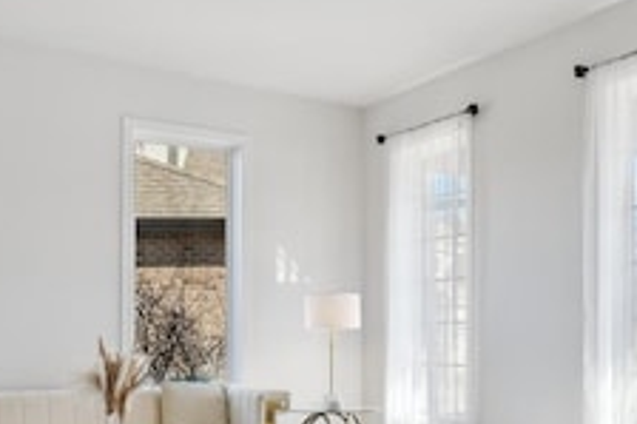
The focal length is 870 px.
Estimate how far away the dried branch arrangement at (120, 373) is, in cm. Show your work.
Edges: (104, 339), (104, 415)
Real span ≈ 33.5 cm
Span in the image = 415 − 339 = 76 px
Depth = focal length × real span ÷ span in the image = 870 × 33.5 ÷ 76 = 383.5 cm
